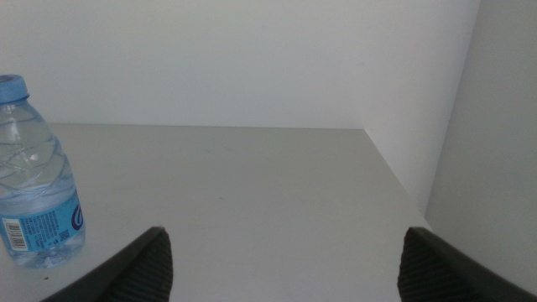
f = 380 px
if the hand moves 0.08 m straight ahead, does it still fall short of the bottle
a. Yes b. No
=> a
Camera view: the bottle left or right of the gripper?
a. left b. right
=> a
